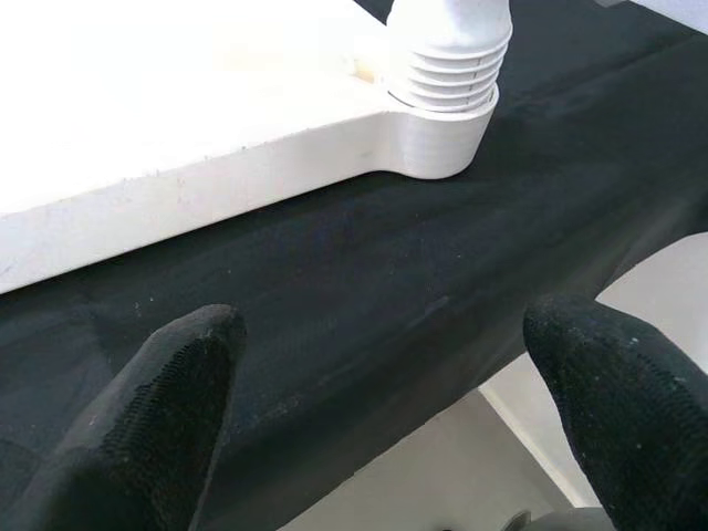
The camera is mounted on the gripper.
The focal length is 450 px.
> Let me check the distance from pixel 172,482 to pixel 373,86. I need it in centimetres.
Best guess: 23 centimetres.
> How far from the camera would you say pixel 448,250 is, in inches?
About 9 inches from the camera.
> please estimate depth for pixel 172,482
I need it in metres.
Looks like 0.07 metres.
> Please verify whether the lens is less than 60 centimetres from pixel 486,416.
no
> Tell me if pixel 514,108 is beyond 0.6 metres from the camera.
no
